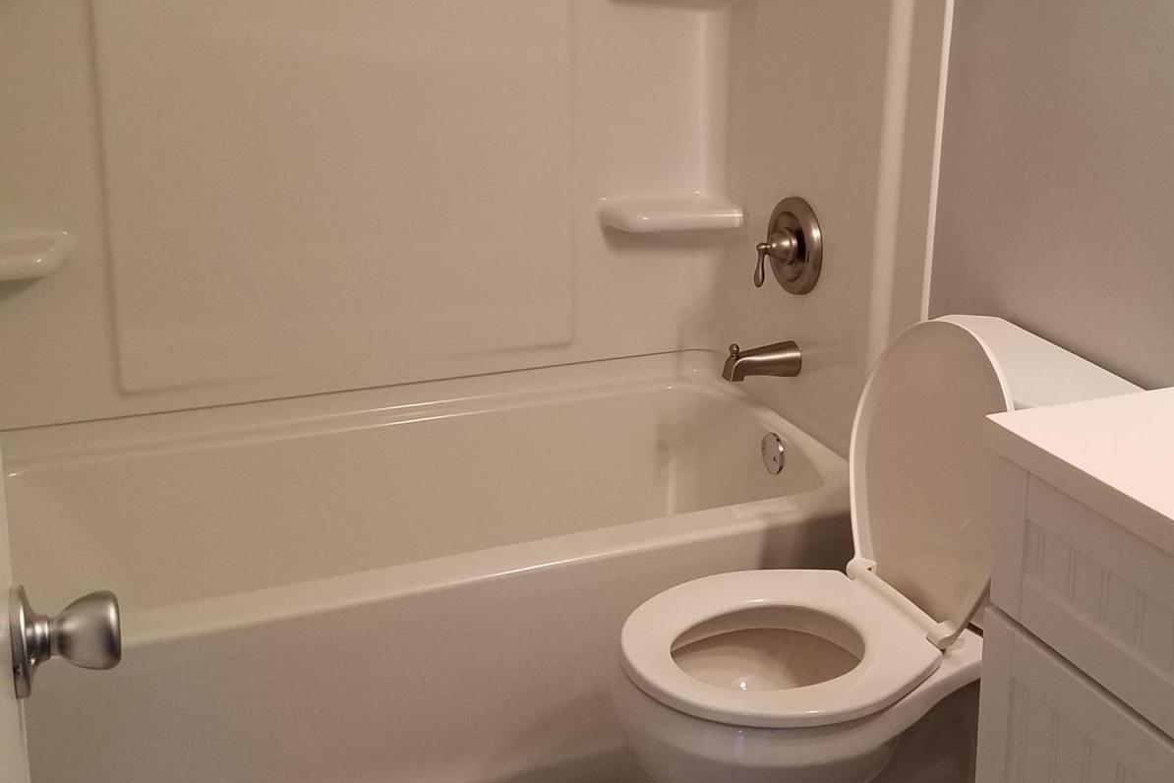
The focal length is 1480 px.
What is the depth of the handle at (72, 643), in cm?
86.2
